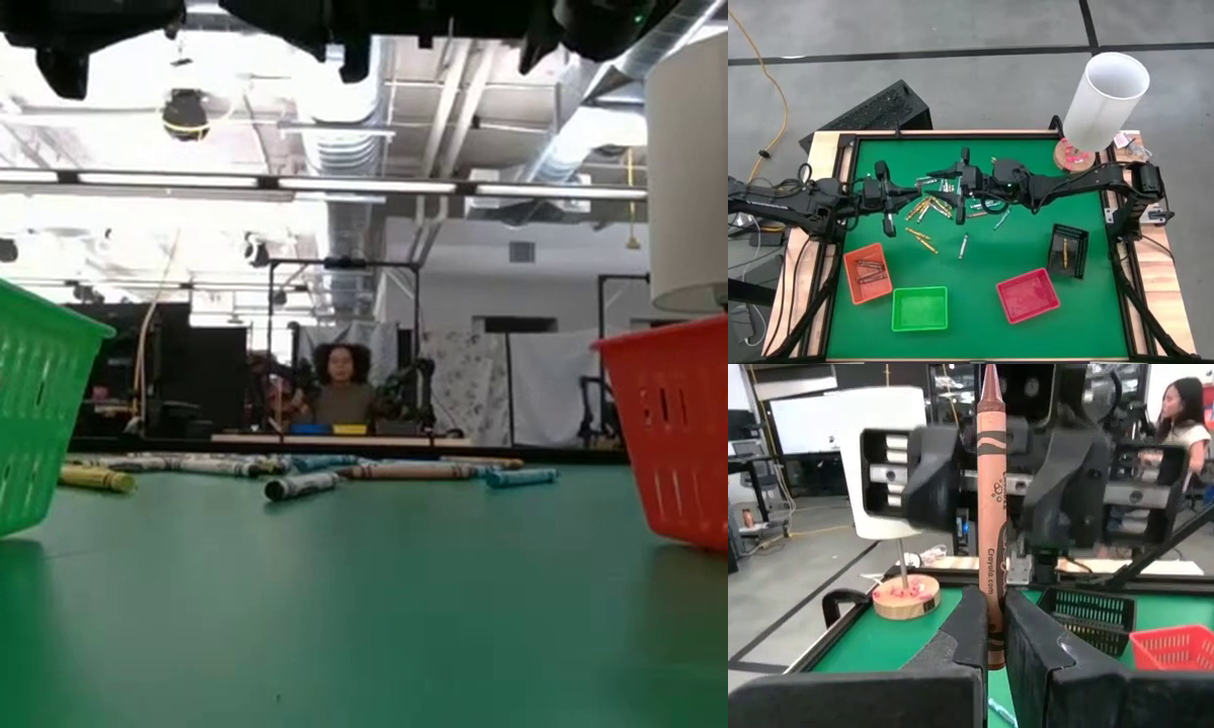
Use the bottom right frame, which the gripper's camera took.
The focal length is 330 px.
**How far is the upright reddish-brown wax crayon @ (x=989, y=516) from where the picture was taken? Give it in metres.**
0.098 metres.

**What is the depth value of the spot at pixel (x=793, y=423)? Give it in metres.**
3.228 metres.

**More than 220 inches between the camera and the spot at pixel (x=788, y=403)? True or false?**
False.

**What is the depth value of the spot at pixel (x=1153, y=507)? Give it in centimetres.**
18.4 centimetres.

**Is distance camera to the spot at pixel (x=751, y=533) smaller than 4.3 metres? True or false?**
True.

